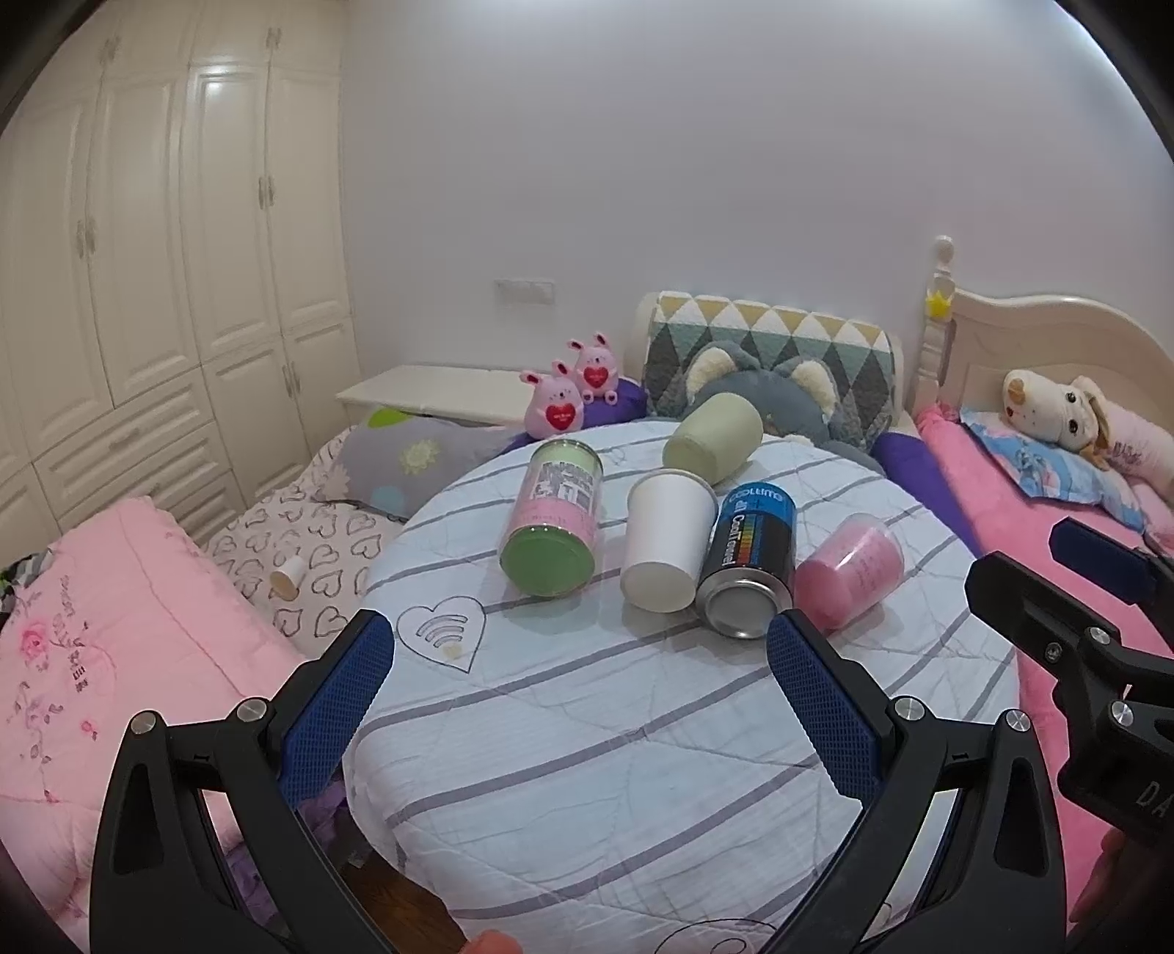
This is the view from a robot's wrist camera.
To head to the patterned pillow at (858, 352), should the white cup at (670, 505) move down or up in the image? Up
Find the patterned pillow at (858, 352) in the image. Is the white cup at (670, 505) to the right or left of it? Left
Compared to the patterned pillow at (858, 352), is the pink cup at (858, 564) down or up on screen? Down
